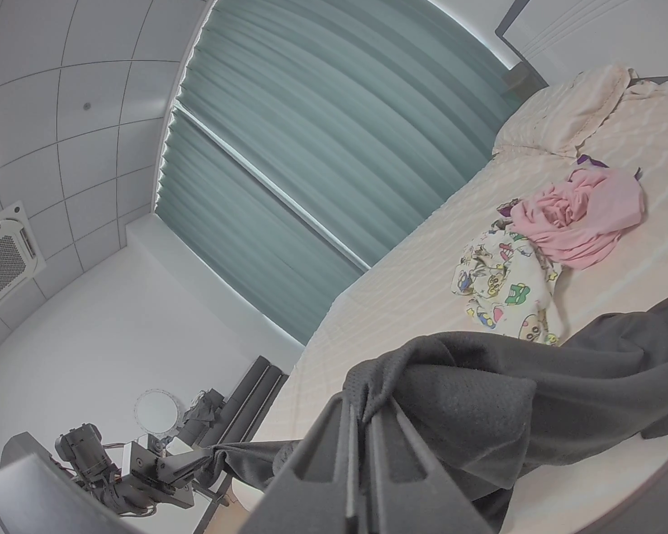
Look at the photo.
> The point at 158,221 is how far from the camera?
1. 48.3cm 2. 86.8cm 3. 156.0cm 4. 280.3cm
4. 280.3cm
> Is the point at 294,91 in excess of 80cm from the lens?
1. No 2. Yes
2. Yes
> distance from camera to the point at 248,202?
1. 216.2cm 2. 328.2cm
1. 216.2cm
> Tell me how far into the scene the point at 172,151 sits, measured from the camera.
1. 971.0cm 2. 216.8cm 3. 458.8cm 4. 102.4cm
2. 216.8cm
